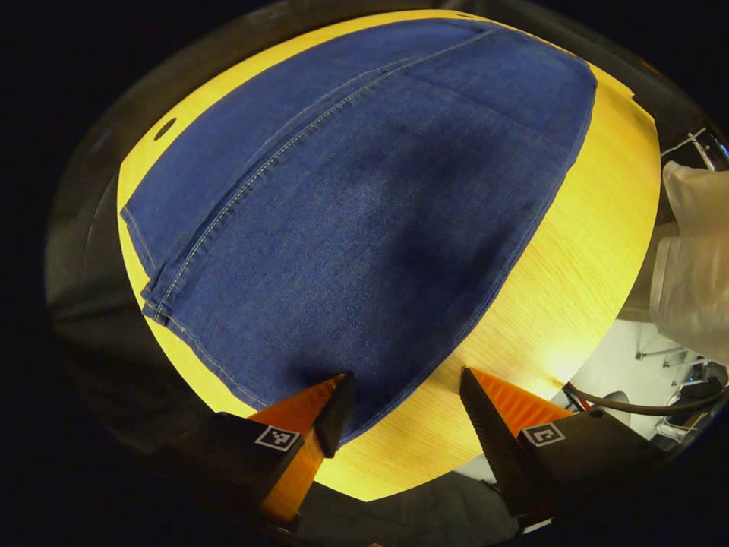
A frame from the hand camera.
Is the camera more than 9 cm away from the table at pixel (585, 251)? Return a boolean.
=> true
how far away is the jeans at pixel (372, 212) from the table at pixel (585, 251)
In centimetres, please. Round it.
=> It comes to 15 cm.
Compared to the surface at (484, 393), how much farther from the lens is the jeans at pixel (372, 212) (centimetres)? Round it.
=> 4 cm more distance.
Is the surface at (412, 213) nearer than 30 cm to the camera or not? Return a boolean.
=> true
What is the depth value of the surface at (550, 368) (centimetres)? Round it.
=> Close to 12 cm.
